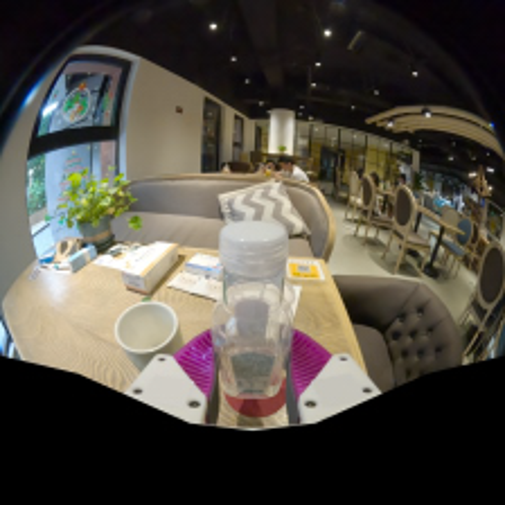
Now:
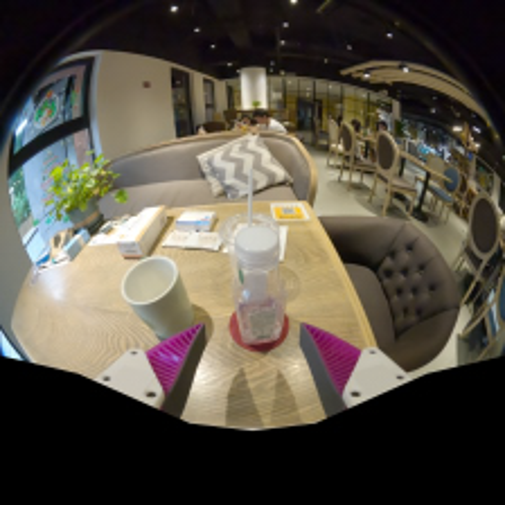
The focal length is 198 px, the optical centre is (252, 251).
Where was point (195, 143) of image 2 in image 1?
[218, 180]
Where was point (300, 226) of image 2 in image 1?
[314, 287]
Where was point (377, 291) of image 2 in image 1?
[382, 354]
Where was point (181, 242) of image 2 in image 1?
[188, 286]
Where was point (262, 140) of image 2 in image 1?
[285, 189]
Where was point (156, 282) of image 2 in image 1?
[153, 328]
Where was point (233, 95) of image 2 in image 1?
[261, 137]
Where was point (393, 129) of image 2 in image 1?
[411, 182]
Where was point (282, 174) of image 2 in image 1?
[301, 226]
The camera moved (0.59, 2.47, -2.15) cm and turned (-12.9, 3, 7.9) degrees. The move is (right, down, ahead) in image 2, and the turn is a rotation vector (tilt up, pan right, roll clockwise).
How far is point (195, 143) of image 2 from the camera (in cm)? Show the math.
Same point in image 1: (218, 180)
Lens distortion: too large to triangulate
Depth ≈ 126.8 cm
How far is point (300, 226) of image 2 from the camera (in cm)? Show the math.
Same point in image 1: (314, 287)
Lens distortion: small
Without the rotation = (314, 287) rotated by (12.9, -3, -7.9) degrees = (303, 234)
Shift in y = 234 − 226 = 8 px, too small to triangulate
Depth ≈ 48.3 cm
